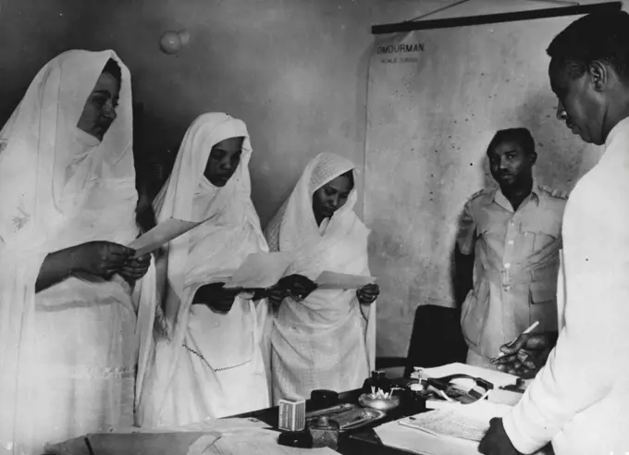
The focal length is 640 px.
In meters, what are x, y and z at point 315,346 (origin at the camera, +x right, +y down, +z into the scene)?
(0.01, 0.69, 3.68)

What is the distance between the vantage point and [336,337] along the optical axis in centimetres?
374

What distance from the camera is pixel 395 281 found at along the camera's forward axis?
4270mm

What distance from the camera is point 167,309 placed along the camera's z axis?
296cm

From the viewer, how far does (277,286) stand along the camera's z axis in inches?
137

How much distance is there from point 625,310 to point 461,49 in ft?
10.1

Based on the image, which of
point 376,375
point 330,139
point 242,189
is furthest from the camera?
point 330,139

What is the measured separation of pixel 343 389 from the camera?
12.4 ft

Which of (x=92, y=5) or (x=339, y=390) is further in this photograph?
(x=339, y=390)

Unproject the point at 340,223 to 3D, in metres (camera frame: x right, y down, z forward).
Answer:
(0.16, -0.02, 3.81)

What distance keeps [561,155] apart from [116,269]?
2.54m

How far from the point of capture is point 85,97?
2.29 metres

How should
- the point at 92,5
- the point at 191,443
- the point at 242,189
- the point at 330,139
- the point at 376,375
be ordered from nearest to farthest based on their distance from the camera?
1. the point at 191,443
2. the point at 376,375
3. the point at 92,5
4. the point at 242,189
5. the point at 330,139

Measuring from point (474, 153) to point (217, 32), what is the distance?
1703 millimetres

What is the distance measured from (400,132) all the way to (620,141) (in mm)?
3030

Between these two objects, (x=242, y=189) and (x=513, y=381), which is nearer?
(x=513, y=381)

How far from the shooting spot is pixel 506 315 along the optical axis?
134 inches

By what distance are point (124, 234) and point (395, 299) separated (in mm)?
2181

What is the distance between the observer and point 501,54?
378 centimetres

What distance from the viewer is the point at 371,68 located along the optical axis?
430cm

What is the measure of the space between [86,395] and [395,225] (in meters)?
2.39

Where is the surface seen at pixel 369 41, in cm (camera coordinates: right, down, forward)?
(37, -125, 428)
